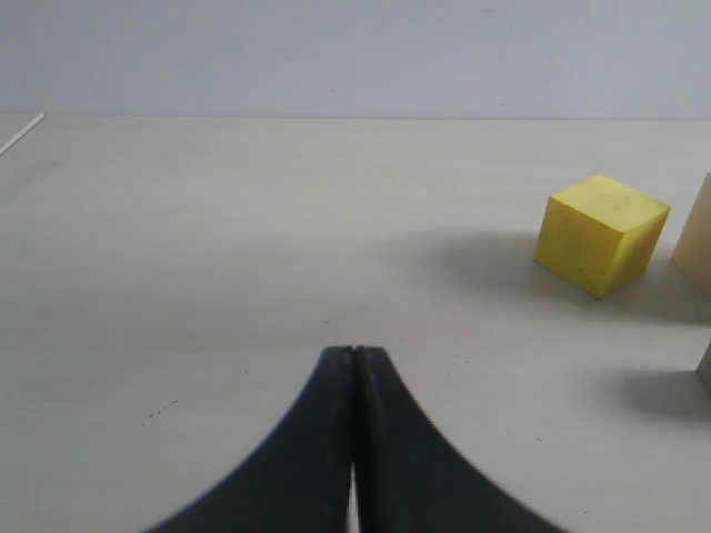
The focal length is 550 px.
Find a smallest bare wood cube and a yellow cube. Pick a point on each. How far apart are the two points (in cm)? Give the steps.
Smallest bare wood cube: at (692, 254), depth ≈ 42.0 cm
Yellow cube: at (601, 230), depth ≈ 37.5 cm
Difference in the image plane ≈ 9.1 cm
Depth difference = 42.0 − 37.5 = 4.5 cm
Straight-line distance = √(difference in the image plane² + depth difference²) = √(9.1² + 4.5²) = 10.2 cm
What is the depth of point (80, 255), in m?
0.437
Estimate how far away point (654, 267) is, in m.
0.431
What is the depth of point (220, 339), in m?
0.364
